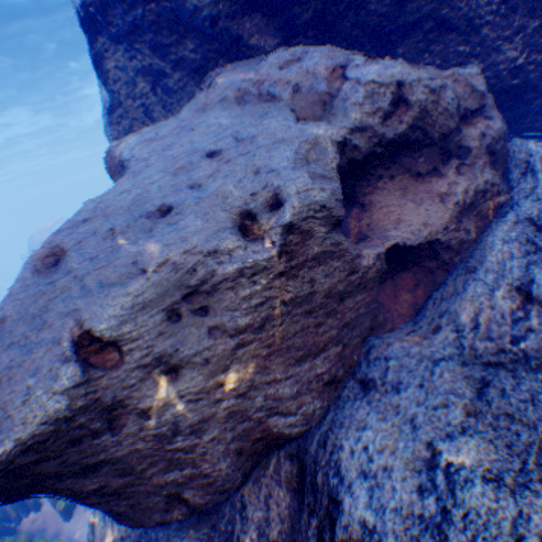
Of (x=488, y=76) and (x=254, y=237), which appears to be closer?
(x=254, y=237)

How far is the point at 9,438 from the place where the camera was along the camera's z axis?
7.50ft

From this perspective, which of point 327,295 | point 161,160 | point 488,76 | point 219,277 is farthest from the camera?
point 488,76

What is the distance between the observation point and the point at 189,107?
3634mm

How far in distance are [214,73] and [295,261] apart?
211cm

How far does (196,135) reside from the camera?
326 centimetres

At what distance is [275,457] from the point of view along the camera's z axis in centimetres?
278

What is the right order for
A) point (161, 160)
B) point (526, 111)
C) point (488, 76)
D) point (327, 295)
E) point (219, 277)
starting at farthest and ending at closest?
point (526, 111) > point (488, 76) > point (161, 160) > point (327, 295) > point (219, 277)

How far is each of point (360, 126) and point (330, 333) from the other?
1.29m

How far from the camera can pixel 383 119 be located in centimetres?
301

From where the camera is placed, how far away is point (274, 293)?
103 inches

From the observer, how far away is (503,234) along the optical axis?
3.10 m

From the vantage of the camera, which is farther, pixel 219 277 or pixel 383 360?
pixel 383 360

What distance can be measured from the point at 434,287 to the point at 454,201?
62 centimetres

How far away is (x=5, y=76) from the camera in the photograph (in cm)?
2291

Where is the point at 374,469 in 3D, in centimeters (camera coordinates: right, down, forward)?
(46, 86, 222)

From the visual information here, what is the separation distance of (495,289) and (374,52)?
2.45 m

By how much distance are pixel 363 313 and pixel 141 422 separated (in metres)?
1.36

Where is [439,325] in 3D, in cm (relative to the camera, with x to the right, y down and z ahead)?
(100, 31, 290)

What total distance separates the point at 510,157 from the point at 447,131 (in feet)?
2.55

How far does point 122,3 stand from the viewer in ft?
13.1

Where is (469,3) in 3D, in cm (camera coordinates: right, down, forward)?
(162, -217, 372)

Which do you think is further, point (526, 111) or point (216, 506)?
point (526, 111)
